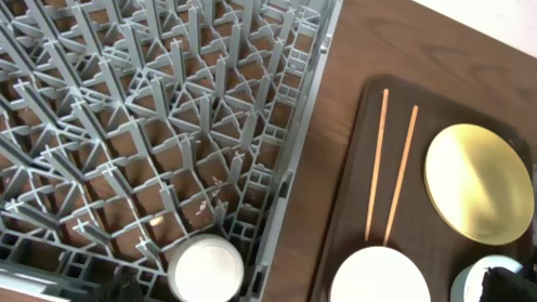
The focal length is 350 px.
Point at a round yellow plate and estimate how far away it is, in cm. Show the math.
Location: (475, 173)
Endpoints: (444, 129), (513, 239)
Apparent size = √((513 - 444)² + (239 - 129)²) = 130 px
Real size ≈ 18.5 cm
Distance from the camera = focal length × real size / apparent size = 350 × 18.5 / 130 = 49.8 cm
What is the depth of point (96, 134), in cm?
39.4
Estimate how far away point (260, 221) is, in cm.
41.2
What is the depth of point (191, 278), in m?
0.30
